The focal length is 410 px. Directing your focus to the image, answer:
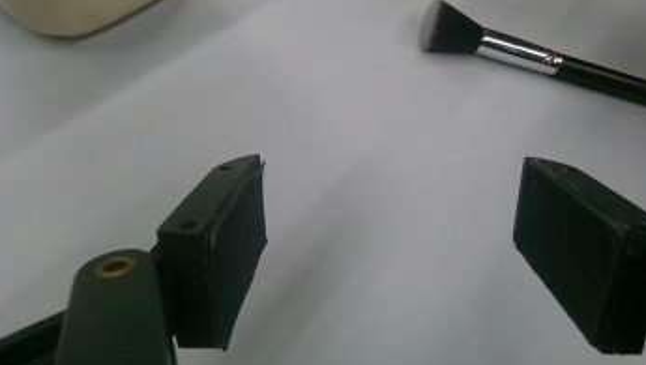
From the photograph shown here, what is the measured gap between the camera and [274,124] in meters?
0.179

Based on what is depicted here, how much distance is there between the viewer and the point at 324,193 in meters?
0.166

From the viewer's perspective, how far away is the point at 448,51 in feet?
0.684

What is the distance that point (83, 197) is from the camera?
153 mm

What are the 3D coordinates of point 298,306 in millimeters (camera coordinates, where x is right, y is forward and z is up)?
(-8, 145, -44)

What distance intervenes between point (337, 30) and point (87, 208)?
5.56 inches

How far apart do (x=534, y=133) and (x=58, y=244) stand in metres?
0.208

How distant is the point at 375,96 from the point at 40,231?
0.471ft

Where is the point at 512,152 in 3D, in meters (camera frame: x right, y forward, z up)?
(0.091, 0.190, 0.014)

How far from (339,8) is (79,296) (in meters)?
0.197

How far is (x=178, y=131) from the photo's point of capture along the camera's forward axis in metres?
0.171

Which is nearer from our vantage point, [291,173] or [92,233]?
[92,233]

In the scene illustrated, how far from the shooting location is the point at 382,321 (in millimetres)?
146

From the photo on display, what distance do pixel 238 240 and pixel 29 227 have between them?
0.343 feet

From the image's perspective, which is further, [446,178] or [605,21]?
[605,21]

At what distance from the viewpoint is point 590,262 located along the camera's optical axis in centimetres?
7.4

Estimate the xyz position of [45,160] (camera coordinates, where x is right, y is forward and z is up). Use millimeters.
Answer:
(-103, 158, 8)

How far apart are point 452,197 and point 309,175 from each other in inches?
2.45

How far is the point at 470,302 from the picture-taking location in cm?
15.3

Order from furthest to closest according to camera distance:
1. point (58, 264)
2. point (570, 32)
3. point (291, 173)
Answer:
point (570, 32) > point (291, 173) > point (58, 264)

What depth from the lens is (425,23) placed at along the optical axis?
0.212 meters

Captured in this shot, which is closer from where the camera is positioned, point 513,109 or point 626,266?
point 626,266

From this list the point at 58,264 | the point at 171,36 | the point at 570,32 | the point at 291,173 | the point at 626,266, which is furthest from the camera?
the point at 570,32
